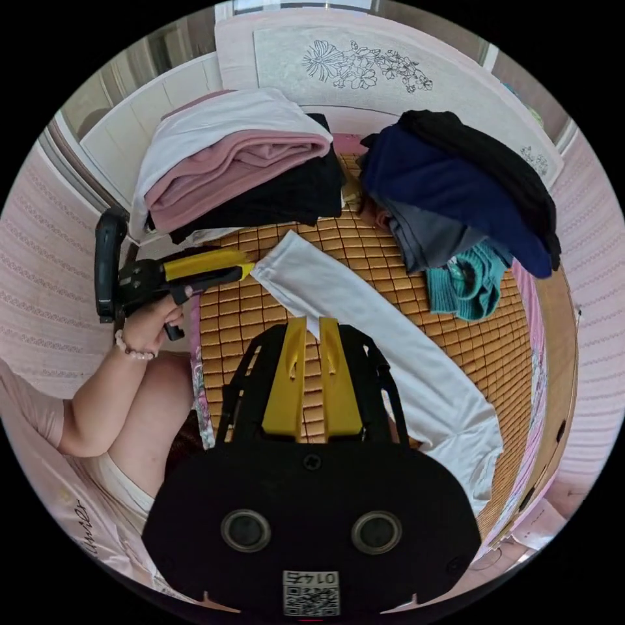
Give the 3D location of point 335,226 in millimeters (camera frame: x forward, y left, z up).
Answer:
(308, -43, 165)

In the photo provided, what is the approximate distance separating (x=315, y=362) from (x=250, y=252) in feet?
0.693

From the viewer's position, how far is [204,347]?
0.259 m

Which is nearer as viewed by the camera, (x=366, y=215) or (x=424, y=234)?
(x=424, y=234)

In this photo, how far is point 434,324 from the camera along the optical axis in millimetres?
269

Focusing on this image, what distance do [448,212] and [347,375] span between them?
25.6cm

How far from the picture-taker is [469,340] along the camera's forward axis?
0.264 m

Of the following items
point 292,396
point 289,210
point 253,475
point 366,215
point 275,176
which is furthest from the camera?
point 366,215

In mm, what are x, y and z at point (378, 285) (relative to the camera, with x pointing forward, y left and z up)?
(282, -108, 51)

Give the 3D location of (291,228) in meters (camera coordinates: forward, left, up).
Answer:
(0.303, 0.036, 0.158)

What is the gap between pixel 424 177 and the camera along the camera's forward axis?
0.562 ft

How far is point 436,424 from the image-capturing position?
9.01 inches

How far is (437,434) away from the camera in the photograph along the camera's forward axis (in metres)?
0.225

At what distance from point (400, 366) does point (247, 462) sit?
26.1 centimetres

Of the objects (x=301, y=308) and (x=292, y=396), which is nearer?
(x=292, y=396)

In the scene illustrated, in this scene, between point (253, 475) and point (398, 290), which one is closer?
point (253, 475)

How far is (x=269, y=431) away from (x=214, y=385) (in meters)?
0.238

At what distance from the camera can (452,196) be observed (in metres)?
0.164

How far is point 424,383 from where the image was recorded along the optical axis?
0.806 ft

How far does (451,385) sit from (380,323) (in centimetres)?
17.3

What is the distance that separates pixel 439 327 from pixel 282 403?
0.305m

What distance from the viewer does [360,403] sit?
66 millimetres

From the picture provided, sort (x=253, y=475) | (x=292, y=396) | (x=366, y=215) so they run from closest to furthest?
(x=253, y=475)
(x=292, y=396)
(x=366, y=215)
